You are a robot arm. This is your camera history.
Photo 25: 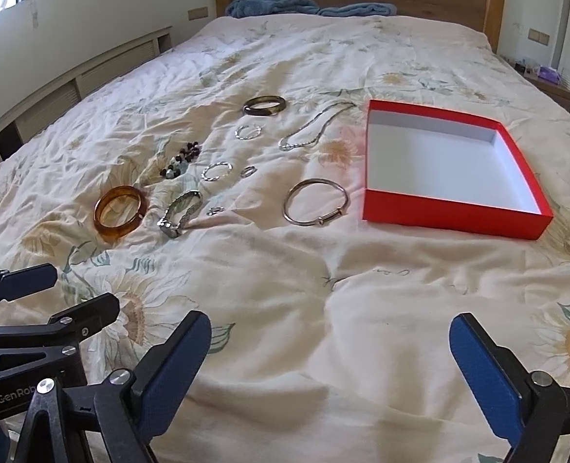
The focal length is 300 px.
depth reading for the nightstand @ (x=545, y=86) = 106.3 centimetres
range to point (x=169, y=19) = 176.2 centimetres
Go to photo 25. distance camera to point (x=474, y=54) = 91.0 centimetres
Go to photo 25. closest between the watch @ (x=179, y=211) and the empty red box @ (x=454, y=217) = the empty red box
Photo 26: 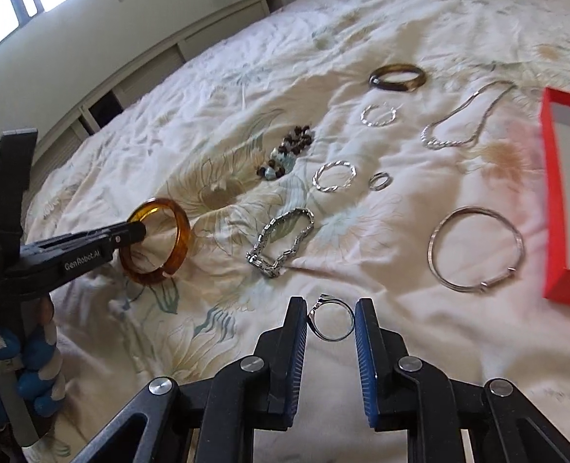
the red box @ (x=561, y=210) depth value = 11.8 centimetres
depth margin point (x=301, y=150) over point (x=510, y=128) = 9.9 centimetres
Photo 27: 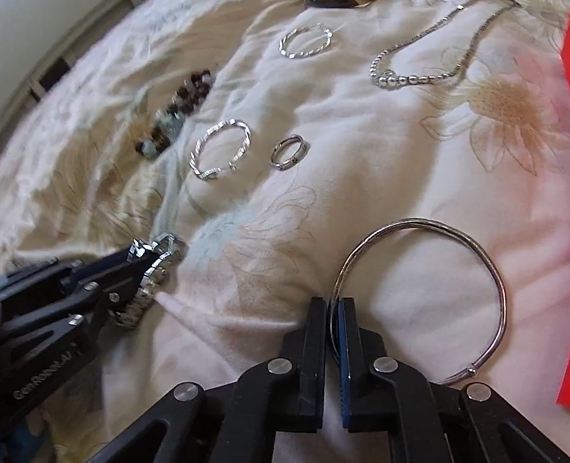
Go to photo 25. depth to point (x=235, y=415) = 16.3 centimetres
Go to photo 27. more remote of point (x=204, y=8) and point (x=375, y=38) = point (x=204, y=8)
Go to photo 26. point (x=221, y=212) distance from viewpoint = 27.9 centimetres
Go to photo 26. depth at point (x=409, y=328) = 15.6 centimetres
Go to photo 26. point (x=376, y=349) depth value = 8.2 centimetres
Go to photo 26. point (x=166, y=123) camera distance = 50.3 centimetres
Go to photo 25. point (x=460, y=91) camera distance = 52.4 centimetres
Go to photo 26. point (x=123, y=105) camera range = 128.1 centimetres
